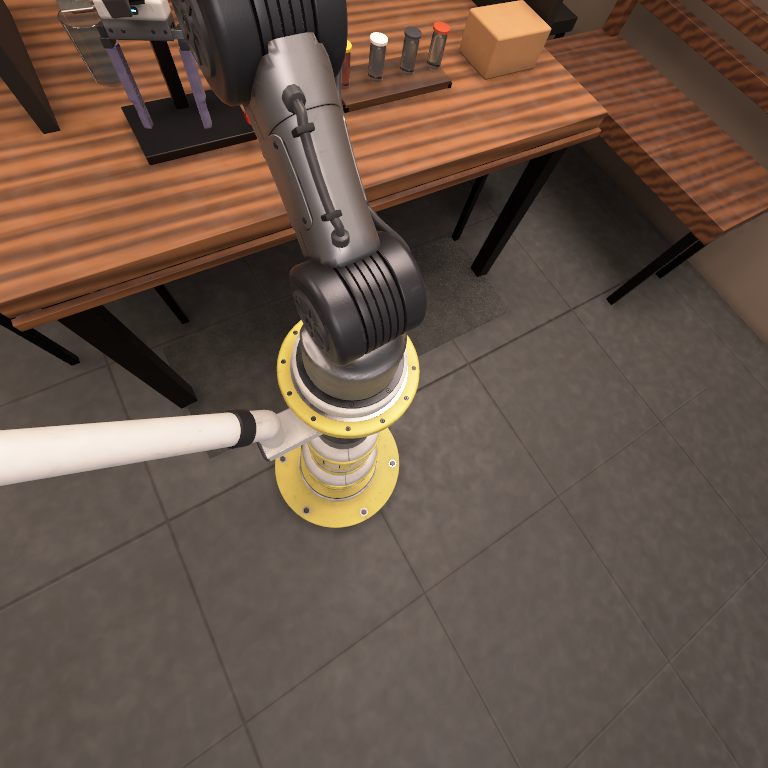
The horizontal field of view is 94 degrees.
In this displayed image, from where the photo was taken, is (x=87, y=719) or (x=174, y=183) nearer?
(x=174, y=183)

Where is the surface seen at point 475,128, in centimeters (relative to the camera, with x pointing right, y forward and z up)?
(22.4, 86.9, 62.4)

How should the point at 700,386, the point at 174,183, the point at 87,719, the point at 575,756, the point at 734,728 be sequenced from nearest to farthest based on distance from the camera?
the point at 174,183 → the point at 87,719 → the point at 575,756 → the point at 734,728 → the point at 700,386

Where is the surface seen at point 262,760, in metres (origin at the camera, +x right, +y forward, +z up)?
(-0.327, 0.957, -1.013)

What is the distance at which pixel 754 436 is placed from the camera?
1528mm

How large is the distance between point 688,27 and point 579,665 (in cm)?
231.9

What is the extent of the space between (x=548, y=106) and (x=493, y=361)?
0.838 metres

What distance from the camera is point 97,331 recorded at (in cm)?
75.4

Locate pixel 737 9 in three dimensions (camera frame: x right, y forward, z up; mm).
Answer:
(1219, 1226, 1292)

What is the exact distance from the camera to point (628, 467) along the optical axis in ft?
4.588

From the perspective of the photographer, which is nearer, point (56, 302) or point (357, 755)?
point (56, 302)

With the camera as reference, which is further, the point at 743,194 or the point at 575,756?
the point at 743,194

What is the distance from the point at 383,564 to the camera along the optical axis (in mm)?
1161

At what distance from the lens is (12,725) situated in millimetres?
915

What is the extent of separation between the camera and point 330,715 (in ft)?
3.311

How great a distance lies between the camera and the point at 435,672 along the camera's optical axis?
107.8 centimetres

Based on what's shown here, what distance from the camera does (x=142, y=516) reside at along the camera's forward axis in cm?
111.5

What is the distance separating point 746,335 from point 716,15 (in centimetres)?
133.7

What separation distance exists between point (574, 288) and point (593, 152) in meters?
0.963

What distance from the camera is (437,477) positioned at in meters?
1.283

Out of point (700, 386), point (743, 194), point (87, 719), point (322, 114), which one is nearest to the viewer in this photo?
point (322, 114)

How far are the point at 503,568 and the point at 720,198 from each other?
150.5cm

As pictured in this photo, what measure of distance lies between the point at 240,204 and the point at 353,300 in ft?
1.900
